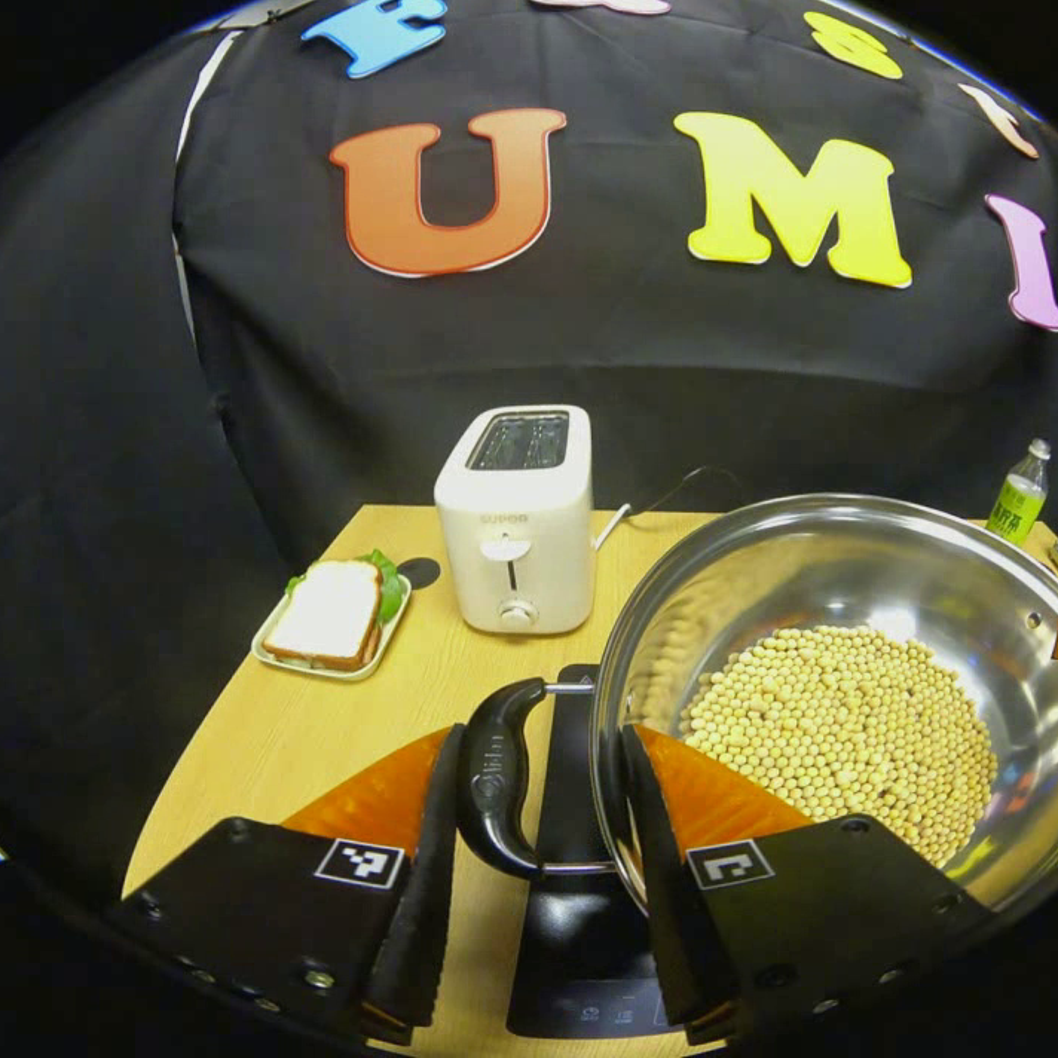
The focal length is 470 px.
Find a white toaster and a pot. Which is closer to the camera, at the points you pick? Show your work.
White toaster: at (513, 480), depth ≈ 35.0 cm
Pot: at (818, 557), depth ≈ 21.6 cm
Compare the depths: 21.6 < 35.0
Closer to the camera: pot
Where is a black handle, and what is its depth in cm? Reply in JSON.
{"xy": [494, 758], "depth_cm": 11.6}
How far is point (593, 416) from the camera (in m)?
0.62
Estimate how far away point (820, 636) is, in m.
0.21
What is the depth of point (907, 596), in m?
0.21
